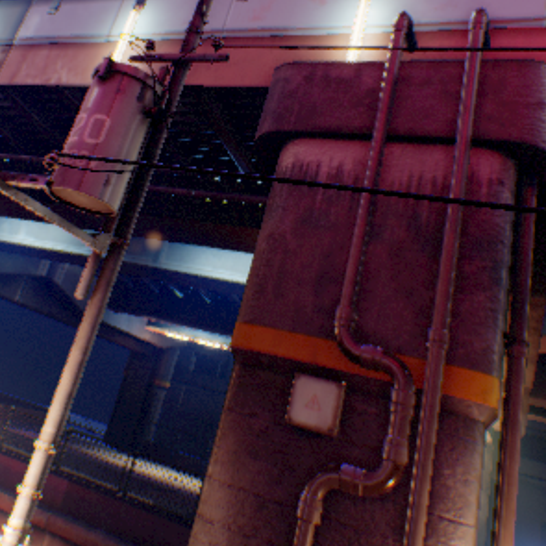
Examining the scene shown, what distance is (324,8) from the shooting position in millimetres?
10207

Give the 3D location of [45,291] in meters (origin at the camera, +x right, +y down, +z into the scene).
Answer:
(-12.37, 0.82, 32.07)

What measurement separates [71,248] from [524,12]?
1756 cm

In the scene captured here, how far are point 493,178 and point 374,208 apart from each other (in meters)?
1.53

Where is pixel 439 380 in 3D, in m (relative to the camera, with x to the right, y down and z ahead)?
(1.79, 1.09, 6.93)

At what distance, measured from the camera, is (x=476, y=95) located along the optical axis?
790 cm

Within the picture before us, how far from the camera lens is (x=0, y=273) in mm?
27187

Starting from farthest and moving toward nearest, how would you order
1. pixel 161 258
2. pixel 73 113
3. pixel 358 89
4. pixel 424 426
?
pixel 161 258
pixel 73 113
pixel 358 89
pixel 424 426

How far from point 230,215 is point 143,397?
31.9 m

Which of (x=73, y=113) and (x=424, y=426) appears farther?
(x=73, y=113)

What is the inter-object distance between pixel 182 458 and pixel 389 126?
36544mm

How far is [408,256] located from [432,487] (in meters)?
2.55

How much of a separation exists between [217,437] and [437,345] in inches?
117

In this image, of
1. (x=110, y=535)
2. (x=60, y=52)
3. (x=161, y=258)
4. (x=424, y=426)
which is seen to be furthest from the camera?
(x=161, y=258)

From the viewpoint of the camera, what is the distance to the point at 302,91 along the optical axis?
29.0ft

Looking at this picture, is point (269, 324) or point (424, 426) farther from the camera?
point (269, 324)

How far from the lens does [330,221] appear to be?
26.7ft

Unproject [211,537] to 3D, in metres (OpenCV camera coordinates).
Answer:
(-0.74, 2.95, 7.54)

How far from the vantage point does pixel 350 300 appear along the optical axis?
7.47m

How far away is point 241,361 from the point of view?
26.5ft

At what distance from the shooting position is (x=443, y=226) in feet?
24.3

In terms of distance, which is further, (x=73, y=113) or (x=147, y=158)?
(x=73, y=113)

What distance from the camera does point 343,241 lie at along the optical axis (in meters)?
8.00
